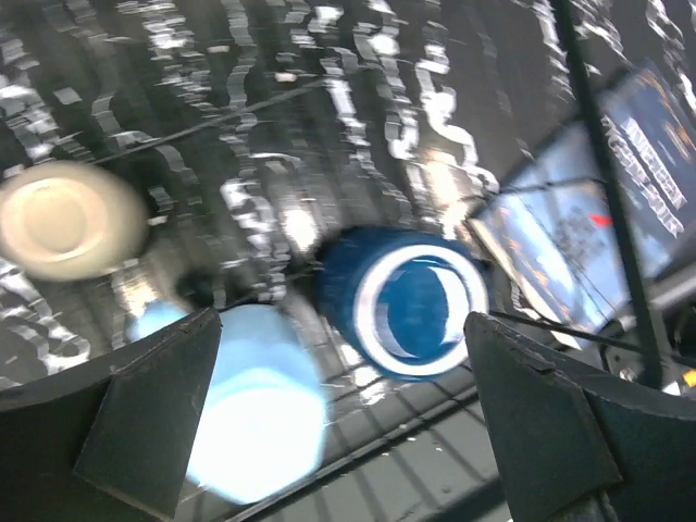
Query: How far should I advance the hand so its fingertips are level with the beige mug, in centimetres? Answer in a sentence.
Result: For the fingertips to be even with the beige mug, the arm must advance 6.8cm.
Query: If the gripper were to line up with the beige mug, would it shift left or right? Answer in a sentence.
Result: Aligning the TCP with the beige mug requires a shift to the left.
